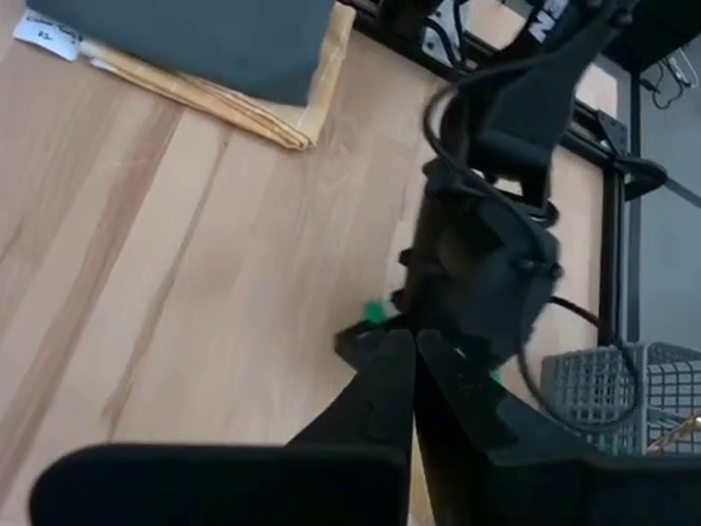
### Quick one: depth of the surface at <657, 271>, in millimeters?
2027 millimeters

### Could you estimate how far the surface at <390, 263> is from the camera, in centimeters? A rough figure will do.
49 centimeters

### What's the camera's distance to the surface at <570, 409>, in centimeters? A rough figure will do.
47 centimeters

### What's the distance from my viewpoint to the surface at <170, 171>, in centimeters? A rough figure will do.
42 centimeters

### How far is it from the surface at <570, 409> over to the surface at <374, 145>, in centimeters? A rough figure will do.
35 centimeters

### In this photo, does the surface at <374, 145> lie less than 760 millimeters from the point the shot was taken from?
yep

